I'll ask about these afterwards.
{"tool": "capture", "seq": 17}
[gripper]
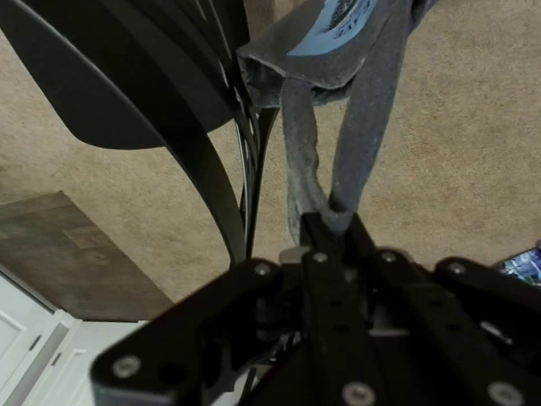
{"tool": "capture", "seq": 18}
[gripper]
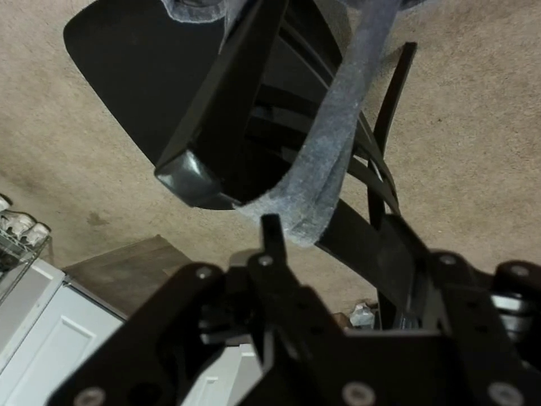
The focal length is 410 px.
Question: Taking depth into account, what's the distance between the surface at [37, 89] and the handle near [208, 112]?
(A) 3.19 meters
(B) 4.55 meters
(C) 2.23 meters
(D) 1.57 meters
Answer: (D)

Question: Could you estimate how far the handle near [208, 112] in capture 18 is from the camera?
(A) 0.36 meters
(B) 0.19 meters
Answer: (B)

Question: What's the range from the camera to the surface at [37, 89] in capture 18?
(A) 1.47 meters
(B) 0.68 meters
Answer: (A)

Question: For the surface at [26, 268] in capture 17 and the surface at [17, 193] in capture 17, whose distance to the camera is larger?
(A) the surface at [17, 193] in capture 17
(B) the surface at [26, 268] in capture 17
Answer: (B)

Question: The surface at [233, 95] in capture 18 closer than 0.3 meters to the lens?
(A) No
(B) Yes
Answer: (B)

